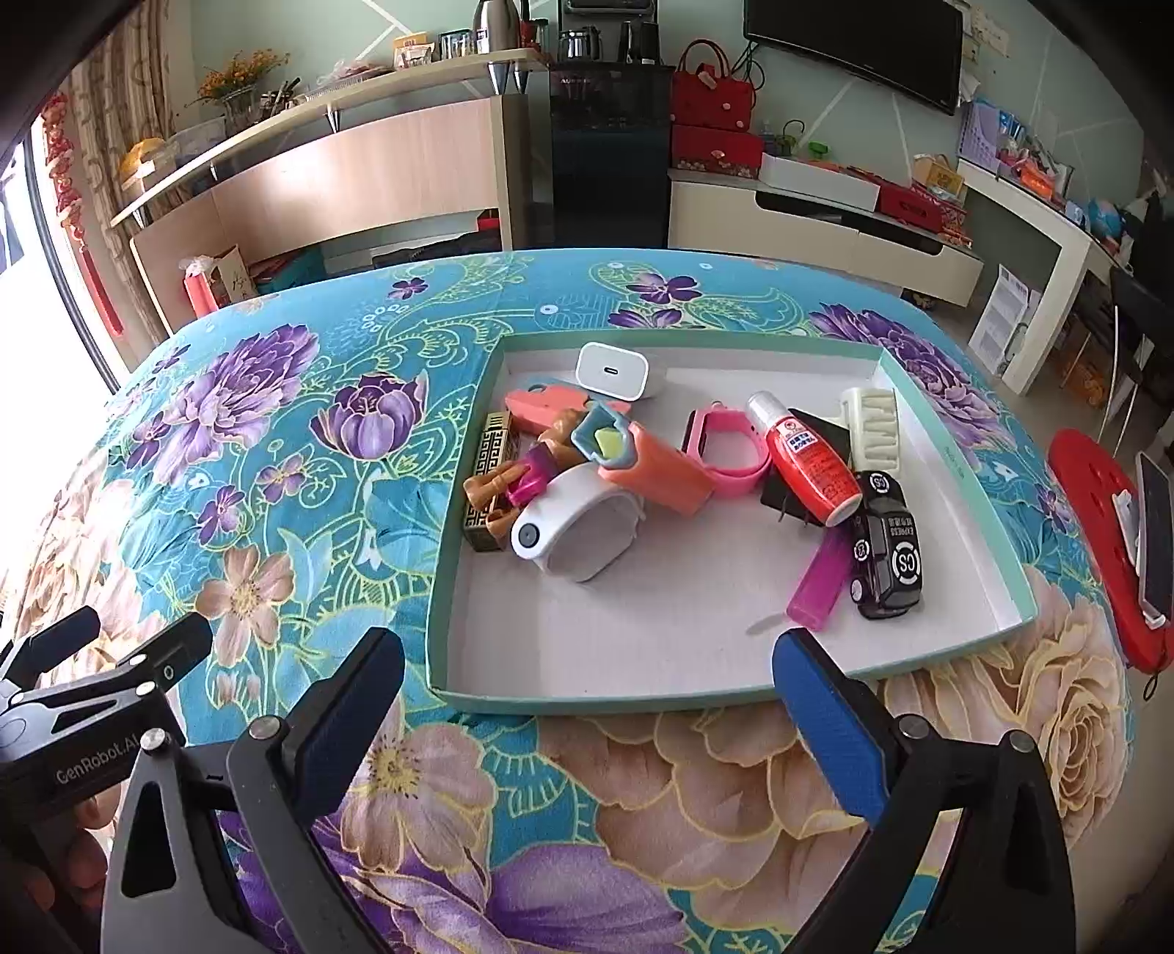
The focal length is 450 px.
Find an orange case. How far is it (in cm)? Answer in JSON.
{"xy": [651, 470], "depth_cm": 16.5}
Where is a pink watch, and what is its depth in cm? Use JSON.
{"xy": [728, 450], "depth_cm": 24.9}
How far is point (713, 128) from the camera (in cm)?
100.6
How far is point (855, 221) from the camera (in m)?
1.066
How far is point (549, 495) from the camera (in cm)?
17.5
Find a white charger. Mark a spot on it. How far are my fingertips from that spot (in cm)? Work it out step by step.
Where the fingertips would meet: at (588, 628), depth ≈ 12.9 cm
White charger: at (613, 370), depth ≈ 24.7 cm
Ahead = object depth − fingertip depth = 24.7 − 12.9 = 11.8 cm
Right of the fingertips ≈ 1.5 cm
Down from the fingertips ≈ -11.3 cm
Total distance = √(ahead² + right² + down²) = √(11.8² + 1.5² + (-11.3)²) = 16.4 cm
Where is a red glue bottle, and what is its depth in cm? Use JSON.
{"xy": [805, 458], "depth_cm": 18.5}
